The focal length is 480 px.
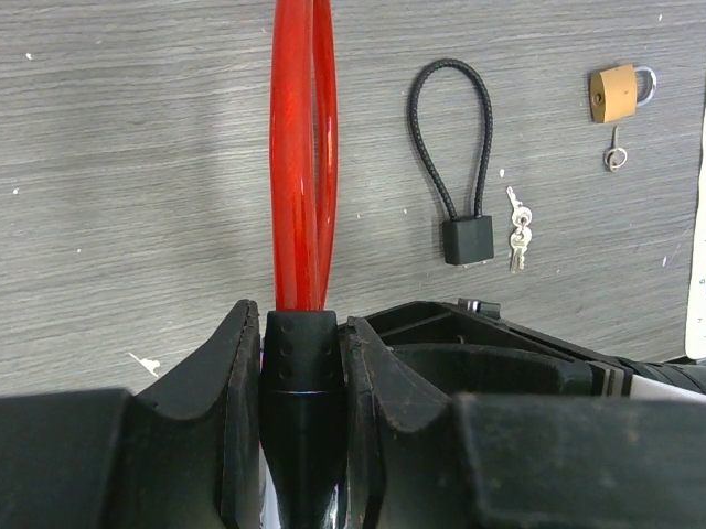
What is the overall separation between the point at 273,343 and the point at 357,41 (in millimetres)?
244

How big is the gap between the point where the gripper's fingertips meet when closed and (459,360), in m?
0.05

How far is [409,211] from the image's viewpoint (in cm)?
33.7

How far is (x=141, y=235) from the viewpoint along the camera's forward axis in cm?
28.0

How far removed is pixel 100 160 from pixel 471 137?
9.57 inches

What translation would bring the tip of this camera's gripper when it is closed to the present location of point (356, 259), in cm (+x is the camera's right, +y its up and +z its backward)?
(1.6, 2.2, -18.2)

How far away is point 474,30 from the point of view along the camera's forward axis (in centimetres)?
32.7

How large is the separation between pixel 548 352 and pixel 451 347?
0.106 feet

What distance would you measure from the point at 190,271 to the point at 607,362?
0.23 metres

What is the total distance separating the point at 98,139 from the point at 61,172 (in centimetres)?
2.8

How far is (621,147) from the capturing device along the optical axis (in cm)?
38.9

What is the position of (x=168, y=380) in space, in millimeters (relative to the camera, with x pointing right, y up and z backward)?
(-35, -22, -87)

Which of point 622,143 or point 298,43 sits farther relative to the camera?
point 622,143

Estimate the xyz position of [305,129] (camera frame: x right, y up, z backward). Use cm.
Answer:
(-1.4, 3.8, -13.5)

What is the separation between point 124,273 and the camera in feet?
0.92

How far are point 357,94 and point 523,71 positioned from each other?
0.414 feet

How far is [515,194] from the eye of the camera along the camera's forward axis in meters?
0.36

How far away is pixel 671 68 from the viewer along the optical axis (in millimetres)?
390

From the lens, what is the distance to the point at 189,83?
27.2 cm

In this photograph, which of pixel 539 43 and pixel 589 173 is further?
pixel 589 173

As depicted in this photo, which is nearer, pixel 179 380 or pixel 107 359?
pixel 179 380

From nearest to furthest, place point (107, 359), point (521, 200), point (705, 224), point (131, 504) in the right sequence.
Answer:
point (131, 504) → point (107, 359) → point (521, 200) → point (705, 224)

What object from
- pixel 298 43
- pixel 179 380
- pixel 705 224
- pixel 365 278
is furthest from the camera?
pixel 705 224

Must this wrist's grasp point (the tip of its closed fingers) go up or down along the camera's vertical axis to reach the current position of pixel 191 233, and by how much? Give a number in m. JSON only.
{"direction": "up", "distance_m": 0.038}

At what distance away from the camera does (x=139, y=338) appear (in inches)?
11.45

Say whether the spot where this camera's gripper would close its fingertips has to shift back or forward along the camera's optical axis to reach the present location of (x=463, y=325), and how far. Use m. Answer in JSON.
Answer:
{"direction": "forward", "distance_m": 0.047}

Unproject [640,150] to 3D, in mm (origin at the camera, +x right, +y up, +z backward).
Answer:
(229, 91, -396)
